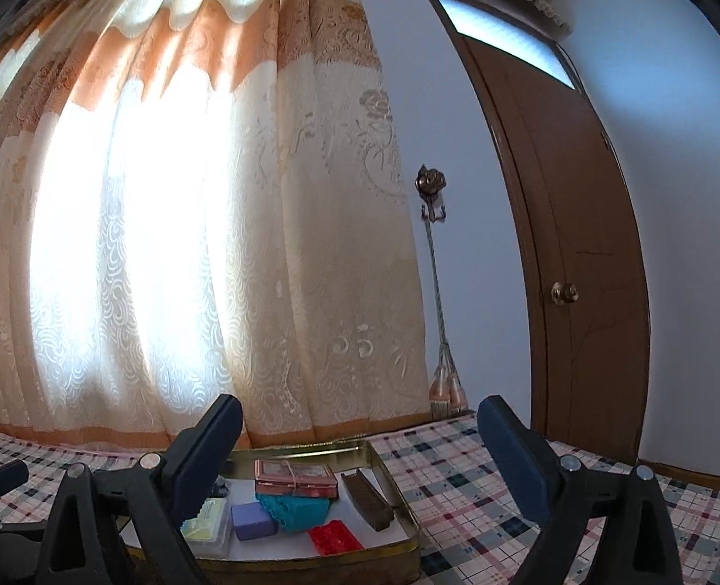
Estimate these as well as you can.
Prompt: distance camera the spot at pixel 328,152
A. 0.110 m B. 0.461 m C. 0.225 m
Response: B

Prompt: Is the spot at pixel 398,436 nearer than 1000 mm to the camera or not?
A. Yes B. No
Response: A

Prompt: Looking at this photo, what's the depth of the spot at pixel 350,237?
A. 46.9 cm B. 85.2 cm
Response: A

